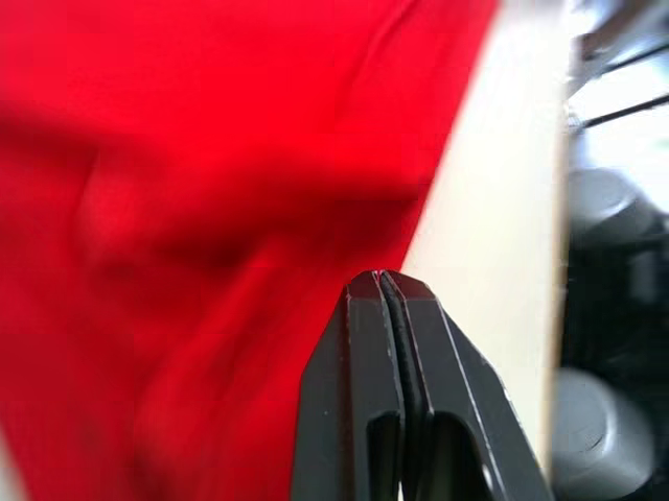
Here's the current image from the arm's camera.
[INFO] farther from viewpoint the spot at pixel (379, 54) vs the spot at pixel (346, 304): the spot at pixel (379, 54)
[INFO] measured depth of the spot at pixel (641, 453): 29.4 cm
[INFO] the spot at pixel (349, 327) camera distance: 6.6 cm
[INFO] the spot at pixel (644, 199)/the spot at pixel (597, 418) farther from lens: the spot at pixel (644, 199)
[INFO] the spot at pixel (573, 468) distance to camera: 30.2 cm
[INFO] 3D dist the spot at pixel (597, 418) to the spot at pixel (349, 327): 34.2 cm
